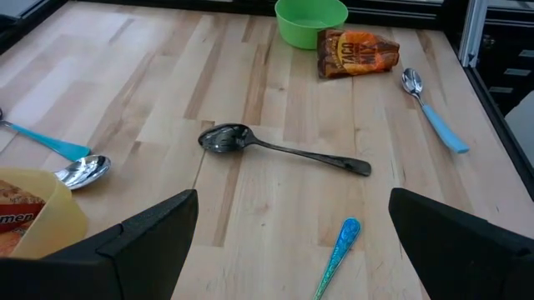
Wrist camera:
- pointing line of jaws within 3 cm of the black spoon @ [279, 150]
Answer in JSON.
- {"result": false}
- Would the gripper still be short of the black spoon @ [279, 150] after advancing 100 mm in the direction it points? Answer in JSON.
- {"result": true}
